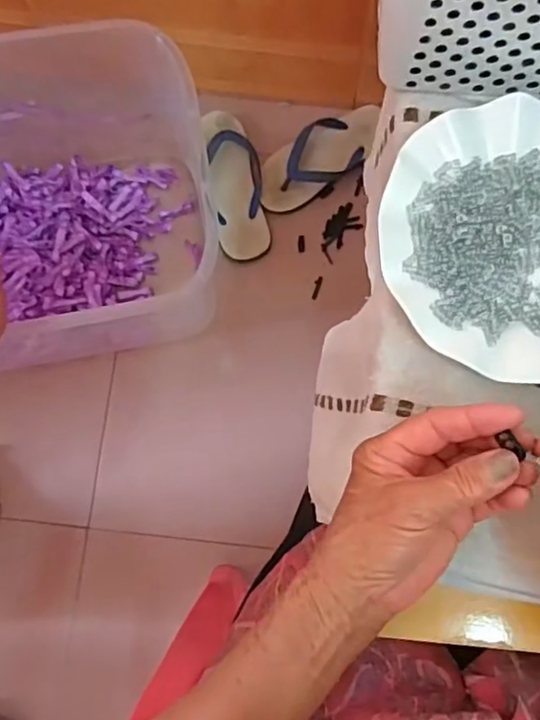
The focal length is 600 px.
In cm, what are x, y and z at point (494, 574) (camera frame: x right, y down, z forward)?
(13.8, 13.1, 35.2)

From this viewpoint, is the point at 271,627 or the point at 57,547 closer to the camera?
the point at 271,627

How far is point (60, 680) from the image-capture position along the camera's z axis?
31.62 inches

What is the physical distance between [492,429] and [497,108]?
0.730 feet

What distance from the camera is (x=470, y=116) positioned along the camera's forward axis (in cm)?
39.6

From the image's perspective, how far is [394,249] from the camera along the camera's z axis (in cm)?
37.9

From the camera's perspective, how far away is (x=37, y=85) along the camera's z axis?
0.987 metres

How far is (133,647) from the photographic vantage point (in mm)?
806

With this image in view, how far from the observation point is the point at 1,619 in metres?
0.825

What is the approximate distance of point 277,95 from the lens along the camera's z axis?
0.952m

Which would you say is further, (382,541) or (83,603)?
(83,603)

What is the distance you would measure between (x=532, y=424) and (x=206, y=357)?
599mm

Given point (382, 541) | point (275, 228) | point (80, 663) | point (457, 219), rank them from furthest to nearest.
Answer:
point (275, 228) → point (80, 663) → point (457, 219) → point (382, 541)

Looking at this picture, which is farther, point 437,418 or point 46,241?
point 46,241

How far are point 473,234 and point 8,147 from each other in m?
0.805

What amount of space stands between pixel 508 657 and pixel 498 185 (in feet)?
1.052

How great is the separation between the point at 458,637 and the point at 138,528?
0.560 m

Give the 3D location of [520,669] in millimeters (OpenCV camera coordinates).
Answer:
(173, 213, 393)

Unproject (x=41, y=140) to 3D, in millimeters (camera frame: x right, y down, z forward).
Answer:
(-339, -327, 949)

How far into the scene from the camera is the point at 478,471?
30.3cm

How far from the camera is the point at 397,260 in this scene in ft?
1.239

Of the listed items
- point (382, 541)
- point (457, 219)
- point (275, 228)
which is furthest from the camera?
point (275, 228)

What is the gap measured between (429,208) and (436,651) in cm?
29.8
